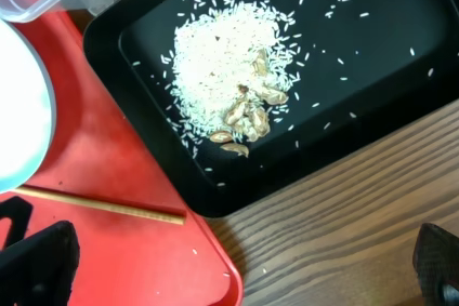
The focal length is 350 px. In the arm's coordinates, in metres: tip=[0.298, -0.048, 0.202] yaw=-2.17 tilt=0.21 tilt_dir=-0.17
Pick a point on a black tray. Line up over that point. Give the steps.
Black tray: pixel (430, 1)
Spot straight below the gripper: (269, 95)
Offset right in the image ≈ 0.121 m
Offset up in the image ≈ 0.075 m
Image right, in the arm's axes = (cos(yaw), sin(yaw)) = (cos(-2.17), sin(-2.17)) = (-0.564, -0.826)
Image up, in the arm's axes = (-sin(yaw), cos(yaw)) = (0.826, -0.564)
Move = offset right × image right + offset up × image up = 0.121 × (-0.564, -0.826) + 0.075 × (0.826, -0.564) = (-0.006, -0.142) m
New position = tip + move = (0.298, -0.048) + (-0.006, -0.142) = (0.292, -0.190) m
Distance to move = √((-0.006)² + (-0.142)²) = 0.142 m
Lined up already (within 0.02 m)? 0.142 ≥ 0.02, so no
